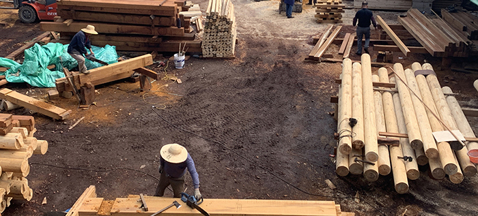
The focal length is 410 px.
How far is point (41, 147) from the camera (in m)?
8.12
